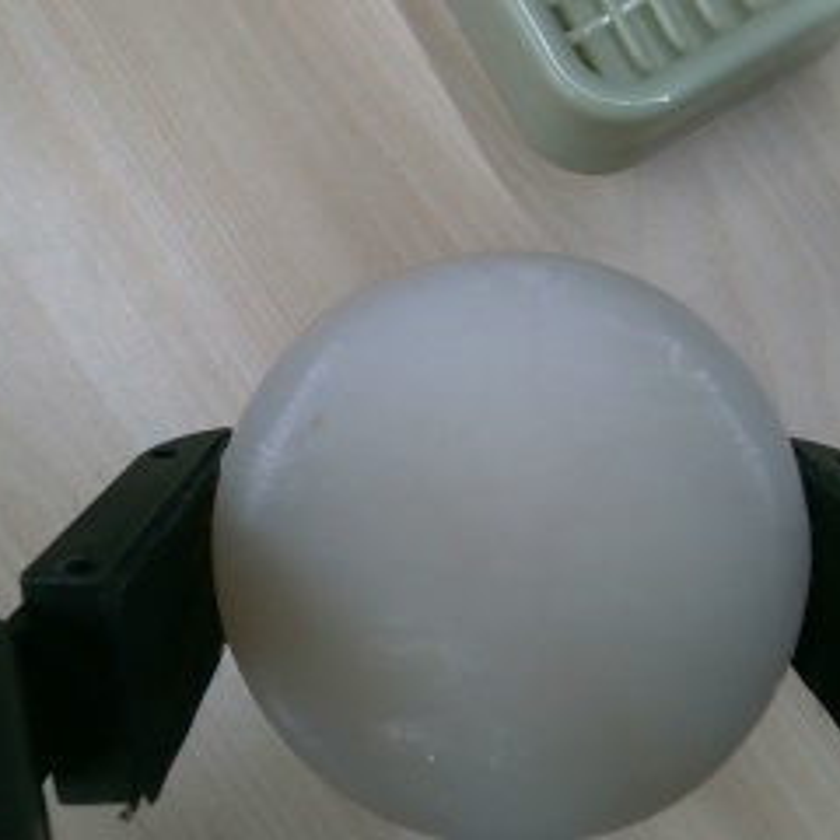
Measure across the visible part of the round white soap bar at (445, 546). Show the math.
True span: about 6.2 cm
Opposite edges: (215, 546), (806, 546)
Span in the image = 806 - 215 = 591 px
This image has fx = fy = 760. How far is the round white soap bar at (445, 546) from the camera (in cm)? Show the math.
Depth = focal length * true span / span in the image = 760 * 6.2 / 591 = 8.0 cm
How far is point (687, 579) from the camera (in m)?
0.076
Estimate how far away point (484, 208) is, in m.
0.182
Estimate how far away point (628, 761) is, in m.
0.078
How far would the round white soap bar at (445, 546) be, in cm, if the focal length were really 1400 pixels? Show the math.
Depth = focal length * true span / span in the image = 1400 * 6.2 / 591 = 14.7 cm
